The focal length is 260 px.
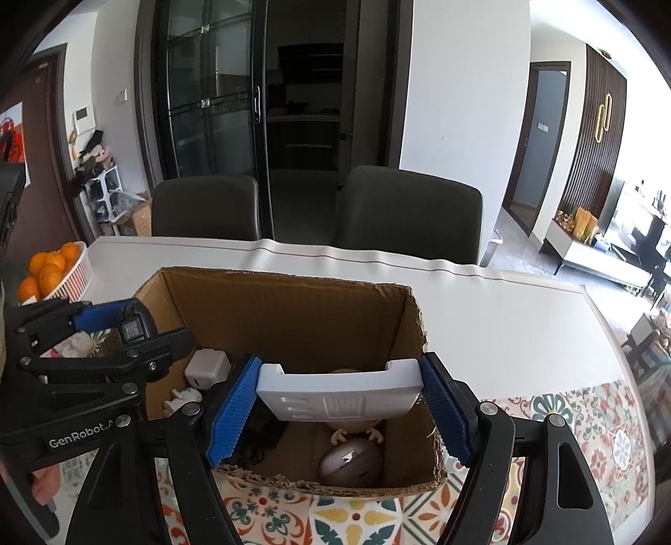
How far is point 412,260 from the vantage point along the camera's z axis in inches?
19.42

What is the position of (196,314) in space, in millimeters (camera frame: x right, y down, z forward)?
(-149, 26, 240)

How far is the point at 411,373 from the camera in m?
0.109

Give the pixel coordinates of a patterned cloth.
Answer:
(595,423)

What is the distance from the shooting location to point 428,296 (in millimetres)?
420

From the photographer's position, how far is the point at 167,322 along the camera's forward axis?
0.224 m

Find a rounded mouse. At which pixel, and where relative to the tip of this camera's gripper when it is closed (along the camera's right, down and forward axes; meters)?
(349, 463), offset (0.008, 0.116, 0.060)

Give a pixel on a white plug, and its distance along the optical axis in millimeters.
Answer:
[208,364], 255 millimeters

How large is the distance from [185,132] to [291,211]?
121.5 cm

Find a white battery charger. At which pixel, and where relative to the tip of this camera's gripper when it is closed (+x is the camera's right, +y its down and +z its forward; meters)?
(339,394), offset (-0.001, 0.010, -0.021)

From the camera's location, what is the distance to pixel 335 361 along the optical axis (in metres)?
0.266

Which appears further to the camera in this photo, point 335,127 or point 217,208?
point 335,127

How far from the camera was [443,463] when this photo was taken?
9.8cm

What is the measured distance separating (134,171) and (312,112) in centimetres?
230.7

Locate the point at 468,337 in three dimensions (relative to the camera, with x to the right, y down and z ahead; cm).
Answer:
(19.7, 7.4, 35.6)

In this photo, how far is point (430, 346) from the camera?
34.4cm

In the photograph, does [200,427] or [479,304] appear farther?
[479,304]

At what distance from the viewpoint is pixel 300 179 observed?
2.923 metres

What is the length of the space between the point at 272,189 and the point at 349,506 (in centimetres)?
291.0

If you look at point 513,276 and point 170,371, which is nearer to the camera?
point 170,371

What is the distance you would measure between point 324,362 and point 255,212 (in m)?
0.413
